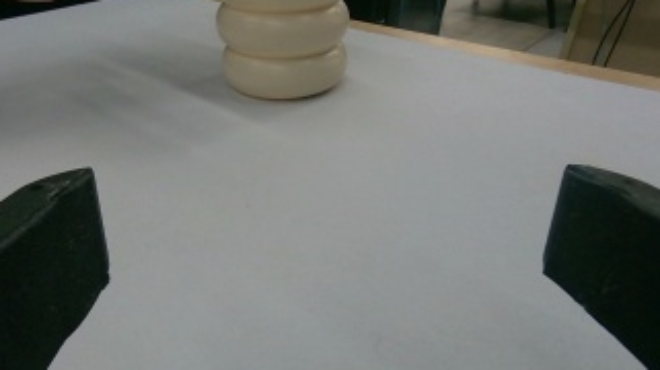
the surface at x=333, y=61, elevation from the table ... 2.5 cm
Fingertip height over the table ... 7.2 cm
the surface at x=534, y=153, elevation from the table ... 0.0 cm
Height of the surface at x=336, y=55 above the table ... 2.9 cm
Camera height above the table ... 14.2 cm
